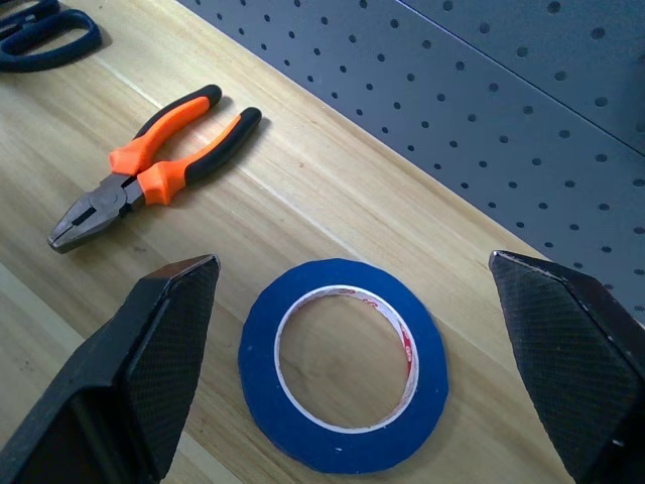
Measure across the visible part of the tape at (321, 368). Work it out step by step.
Physical span ≈ 11.3 cm
Endpoints: (241, 376), (444, 356)
Apparent span = sqrt((444 - 241)^2 + (376 - 356)^2) = 204 px
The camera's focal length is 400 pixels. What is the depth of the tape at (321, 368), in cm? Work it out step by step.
Depth = focal length * physical span / apparent span = 400 * 11.3 / 204 = 22.2 cm
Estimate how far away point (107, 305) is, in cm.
21.1
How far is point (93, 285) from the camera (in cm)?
21.4
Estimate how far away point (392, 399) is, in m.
0.216
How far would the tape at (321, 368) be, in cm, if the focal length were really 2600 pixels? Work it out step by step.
Depth = focal length * physical span / apparent span = 2600 * 11.3 / 204 = 144.0 cm
